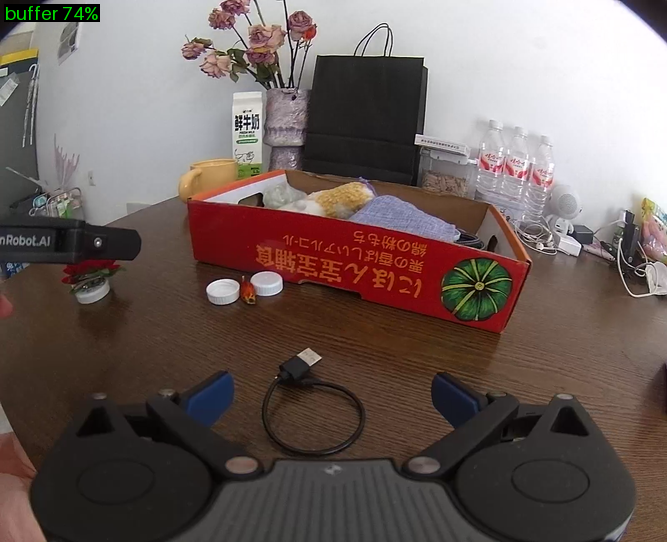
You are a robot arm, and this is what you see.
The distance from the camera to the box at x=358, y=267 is 25.8 cm.
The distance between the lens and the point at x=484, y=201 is 54.2 cm.
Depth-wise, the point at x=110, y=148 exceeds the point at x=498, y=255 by 82.2 cm.
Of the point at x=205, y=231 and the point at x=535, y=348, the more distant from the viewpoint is the point at x=205, y=231.
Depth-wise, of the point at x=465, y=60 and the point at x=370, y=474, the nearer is the point at x=370, y=474.
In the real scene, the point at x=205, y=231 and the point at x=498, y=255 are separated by 27.1 cm, point to point.
